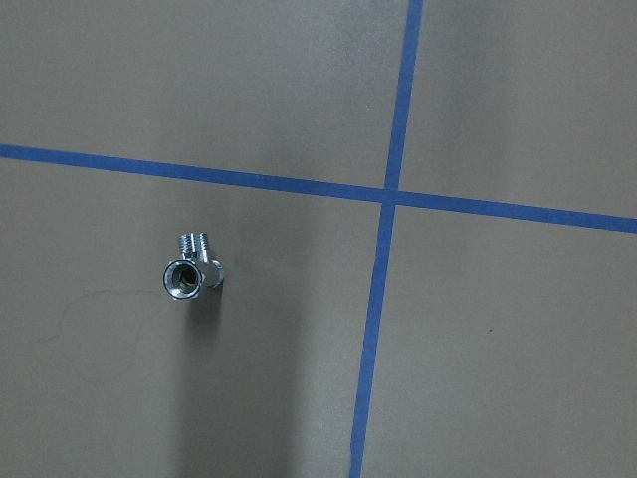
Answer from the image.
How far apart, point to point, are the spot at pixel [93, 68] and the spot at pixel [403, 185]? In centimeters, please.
23.9 centimeters

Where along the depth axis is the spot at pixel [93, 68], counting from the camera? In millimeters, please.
334 millimeters

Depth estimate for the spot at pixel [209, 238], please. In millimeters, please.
332 millimeters

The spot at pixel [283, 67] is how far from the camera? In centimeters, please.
32.6 centimeters

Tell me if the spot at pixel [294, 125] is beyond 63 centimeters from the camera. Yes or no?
no

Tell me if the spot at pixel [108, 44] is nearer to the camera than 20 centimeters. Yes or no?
no

